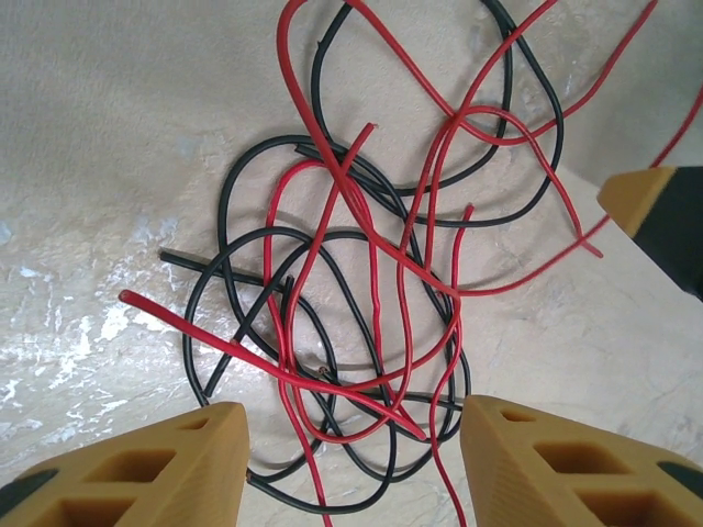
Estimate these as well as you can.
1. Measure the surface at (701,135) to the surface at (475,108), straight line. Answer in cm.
roughly 21.9 centimeters
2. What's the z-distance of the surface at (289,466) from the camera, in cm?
It's roughly 20.6 centimeters from the lens.
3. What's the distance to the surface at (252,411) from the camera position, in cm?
The depth is 18.8 centimeters.
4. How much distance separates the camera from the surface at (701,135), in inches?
It's 11.8 inches away.
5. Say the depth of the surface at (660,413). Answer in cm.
Somewhere near 40.3 centimeters.
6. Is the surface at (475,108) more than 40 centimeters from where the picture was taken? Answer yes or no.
no
